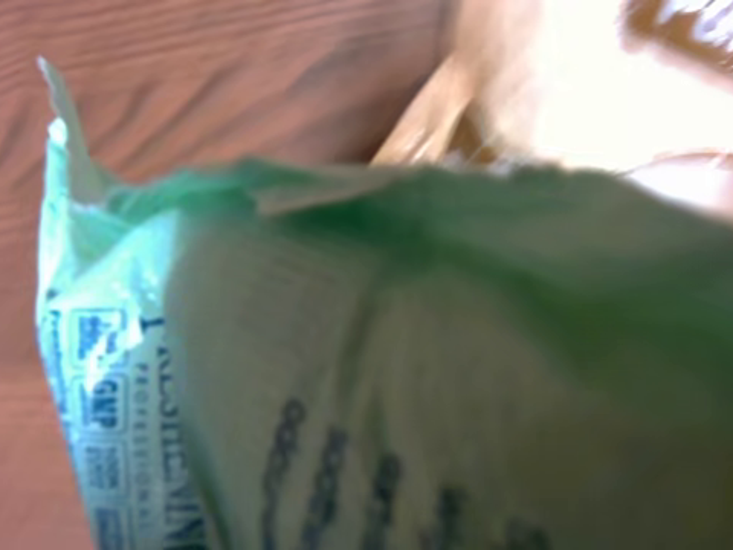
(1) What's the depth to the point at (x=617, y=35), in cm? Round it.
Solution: Around 15 cm.
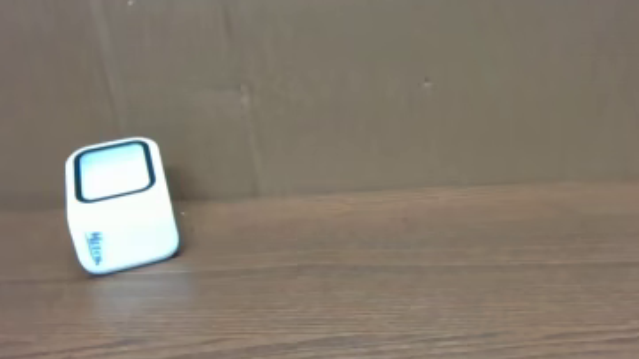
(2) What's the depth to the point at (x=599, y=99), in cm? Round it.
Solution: Around 57 cm.
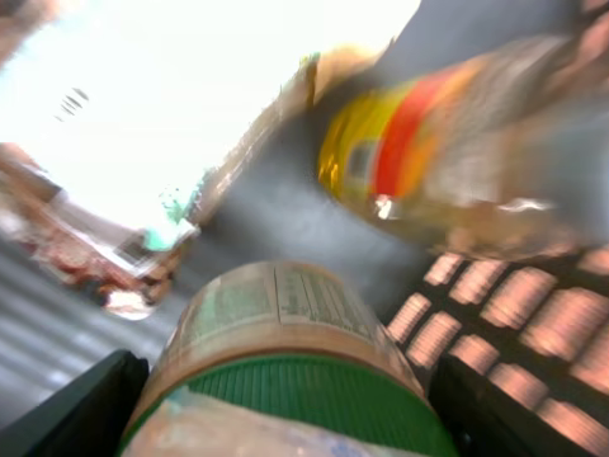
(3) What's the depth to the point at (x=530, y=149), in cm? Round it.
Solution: Around 8 cm.
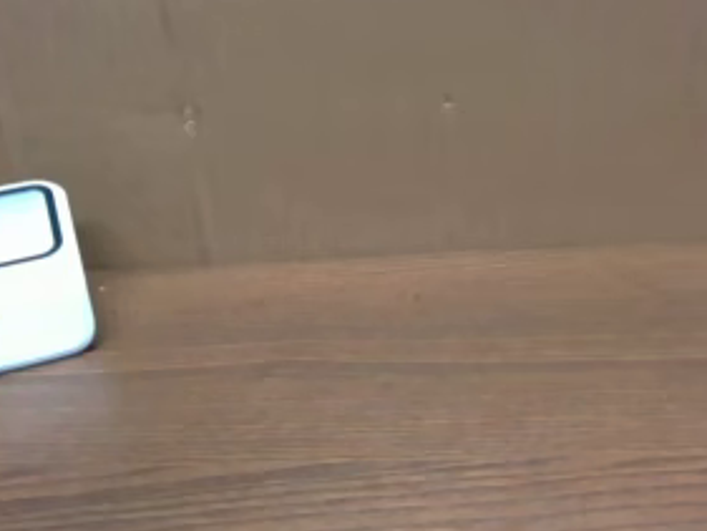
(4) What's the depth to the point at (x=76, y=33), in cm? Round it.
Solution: Around 59 cm.
